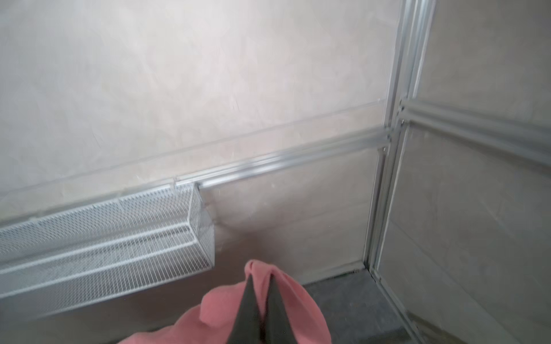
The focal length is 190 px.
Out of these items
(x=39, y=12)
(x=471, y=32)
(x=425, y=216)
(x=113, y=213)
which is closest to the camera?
(x=39, y=12)

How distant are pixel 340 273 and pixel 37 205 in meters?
0.767

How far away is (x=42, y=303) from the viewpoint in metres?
0.368

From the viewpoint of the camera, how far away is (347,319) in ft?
1.677

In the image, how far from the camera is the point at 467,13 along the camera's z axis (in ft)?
0.907

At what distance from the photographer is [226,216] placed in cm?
47.1

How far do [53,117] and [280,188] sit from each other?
0.428 meters

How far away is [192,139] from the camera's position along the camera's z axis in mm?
368

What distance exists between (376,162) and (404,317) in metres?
0.404

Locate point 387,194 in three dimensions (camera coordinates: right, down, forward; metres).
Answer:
(0.318, 0.053, 0.496)

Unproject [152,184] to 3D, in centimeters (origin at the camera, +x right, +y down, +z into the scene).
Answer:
(-22.6, 2.4, 39.4)

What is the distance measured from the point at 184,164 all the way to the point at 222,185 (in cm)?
8.8

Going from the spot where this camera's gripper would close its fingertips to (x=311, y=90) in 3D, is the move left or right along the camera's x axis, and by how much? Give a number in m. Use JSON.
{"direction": "right", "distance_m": 0.092}

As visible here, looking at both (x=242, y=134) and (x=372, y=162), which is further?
(x=372, y=162)

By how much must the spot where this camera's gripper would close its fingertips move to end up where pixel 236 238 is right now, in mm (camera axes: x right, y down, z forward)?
(-71, 115, 416)

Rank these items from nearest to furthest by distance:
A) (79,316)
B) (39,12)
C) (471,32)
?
1. (39,12)
2. (471,32)
3. (79,316)

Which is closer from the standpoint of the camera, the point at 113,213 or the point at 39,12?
the point at 39,12

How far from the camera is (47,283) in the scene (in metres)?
0.310

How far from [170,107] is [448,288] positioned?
64.3 centimetres

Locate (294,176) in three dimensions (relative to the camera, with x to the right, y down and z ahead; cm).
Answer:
(7.2, 1.0, 45.3)

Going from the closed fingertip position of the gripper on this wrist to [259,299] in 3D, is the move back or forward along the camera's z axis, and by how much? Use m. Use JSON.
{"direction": "back", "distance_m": 0.022}

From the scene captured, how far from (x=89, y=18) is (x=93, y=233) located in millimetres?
345

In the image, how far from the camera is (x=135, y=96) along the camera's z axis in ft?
1.047

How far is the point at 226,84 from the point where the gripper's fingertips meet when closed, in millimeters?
313

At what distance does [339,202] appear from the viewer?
0.516m

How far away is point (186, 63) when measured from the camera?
310mm
